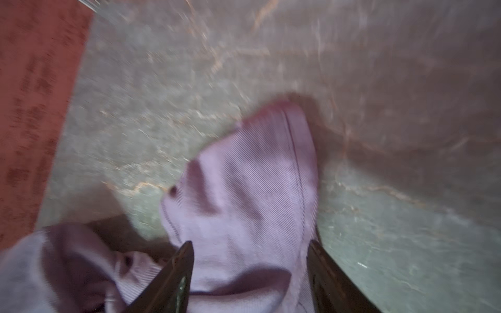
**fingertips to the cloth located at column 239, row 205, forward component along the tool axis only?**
67mm.

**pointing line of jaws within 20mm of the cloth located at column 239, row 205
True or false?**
False

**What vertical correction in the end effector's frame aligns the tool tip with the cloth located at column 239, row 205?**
Down by 29mm.

